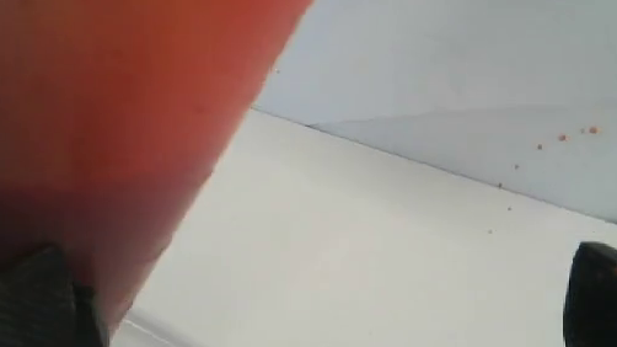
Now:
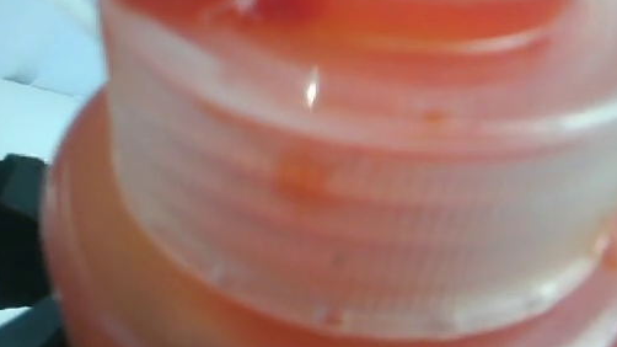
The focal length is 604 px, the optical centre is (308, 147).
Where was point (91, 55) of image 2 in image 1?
hidden
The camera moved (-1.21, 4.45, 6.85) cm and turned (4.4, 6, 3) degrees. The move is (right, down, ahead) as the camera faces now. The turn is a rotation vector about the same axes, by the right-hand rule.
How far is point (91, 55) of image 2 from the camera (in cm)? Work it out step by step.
In image 1: hidden, so can't triangulate
Depth by eye ≈ 73.5 cm
